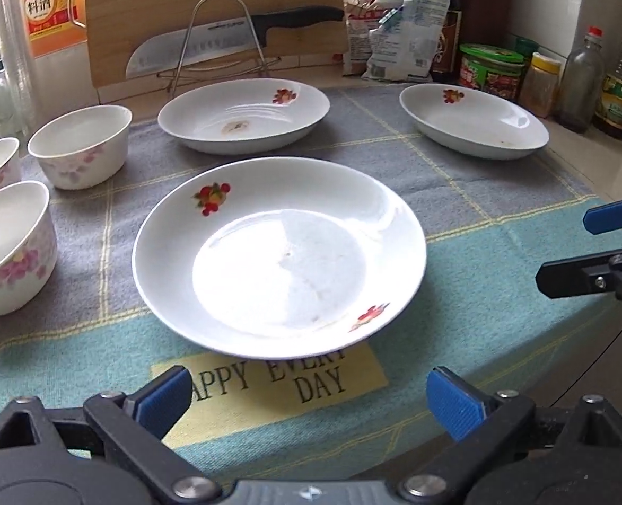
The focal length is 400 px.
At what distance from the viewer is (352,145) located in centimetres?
39.8

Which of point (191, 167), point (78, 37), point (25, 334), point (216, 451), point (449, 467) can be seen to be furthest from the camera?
point (78, 37)

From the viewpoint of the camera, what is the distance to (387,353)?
8.55 inches

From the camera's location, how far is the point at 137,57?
16.58 inches

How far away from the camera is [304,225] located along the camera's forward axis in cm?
28.9

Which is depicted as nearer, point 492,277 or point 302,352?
point 302,352

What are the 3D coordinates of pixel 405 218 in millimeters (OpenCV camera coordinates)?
(63, -24, 261)

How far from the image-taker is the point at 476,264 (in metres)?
0.274

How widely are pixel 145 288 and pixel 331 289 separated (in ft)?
0.371

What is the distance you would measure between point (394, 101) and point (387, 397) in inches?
16.43

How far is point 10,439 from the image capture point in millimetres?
68

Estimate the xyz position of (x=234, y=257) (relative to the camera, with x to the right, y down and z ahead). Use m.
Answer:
(-0.051, 0.003, 0.264)

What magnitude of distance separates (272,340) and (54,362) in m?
0.143

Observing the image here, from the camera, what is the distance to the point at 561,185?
365mm

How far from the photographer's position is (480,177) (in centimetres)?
36.2

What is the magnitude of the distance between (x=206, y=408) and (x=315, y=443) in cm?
6.0

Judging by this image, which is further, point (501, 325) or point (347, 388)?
point (501, 325)

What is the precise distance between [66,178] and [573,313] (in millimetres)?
435

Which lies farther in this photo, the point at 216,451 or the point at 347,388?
the point at 347,388

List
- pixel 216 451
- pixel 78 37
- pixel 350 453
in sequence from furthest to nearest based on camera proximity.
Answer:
pixel 78 37 → pixel 350 453 → pixel 216 451

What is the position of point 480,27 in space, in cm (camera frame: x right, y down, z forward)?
(27.9, -37.9, 53.9)

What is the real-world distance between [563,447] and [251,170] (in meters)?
0.281

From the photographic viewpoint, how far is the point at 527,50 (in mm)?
507
